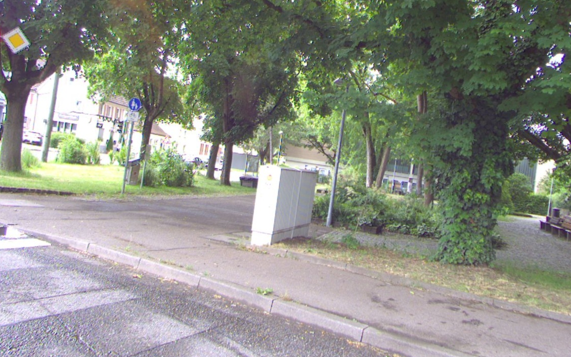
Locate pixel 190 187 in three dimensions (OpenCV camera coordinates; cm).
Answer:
(-424, 40, 2253)

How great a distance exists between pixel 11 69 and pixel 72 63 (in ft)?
6.58

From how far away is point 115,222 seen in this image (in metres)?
9.54

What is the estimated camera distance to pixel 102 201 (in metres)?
13.5

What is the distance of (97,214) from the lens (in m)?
10.5

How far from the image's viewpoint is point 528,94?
799cm

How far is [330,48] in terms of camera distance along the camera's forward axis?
940 cm

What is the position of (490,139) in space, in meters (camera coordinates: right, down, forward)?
(3.43, -0.63, 8.20)

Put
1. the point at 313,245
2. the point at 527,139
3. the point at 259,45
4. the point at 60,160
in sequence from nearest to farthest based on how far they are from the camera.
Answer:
the point at 313,245
the point at 259,45
the point at 527,139
the point at 60,160

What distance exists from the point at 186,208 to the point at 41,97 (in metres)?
53.1

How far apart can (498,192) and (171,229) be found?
599 cm

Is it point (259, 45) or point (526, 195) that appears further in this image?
point (526, 195)

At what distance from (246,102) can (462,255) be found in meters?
18.7

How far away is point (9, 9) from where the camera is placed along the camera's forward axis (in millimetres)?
13650

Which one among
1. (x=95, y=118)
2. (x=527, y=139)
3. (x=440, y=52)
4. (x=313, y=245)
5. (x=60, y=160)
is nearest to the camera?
(x=440, y=52)

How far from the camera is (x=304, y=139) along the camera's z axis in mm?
64326

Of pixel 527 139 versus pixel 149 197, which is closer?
pixel 149 197

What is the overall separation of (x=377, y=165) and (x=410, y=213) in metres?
26.0

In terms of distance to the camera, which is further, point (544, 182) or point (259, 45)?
point (544, 182)

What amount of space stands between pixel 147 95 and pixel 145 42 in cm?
2005

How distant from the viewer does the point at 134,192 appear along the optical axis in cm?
1653

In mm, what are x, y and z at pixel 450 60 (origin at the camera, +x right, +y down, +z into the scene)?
(2404, -1646, 7094)

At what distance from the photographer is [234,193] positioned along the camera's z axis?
77.2 feet
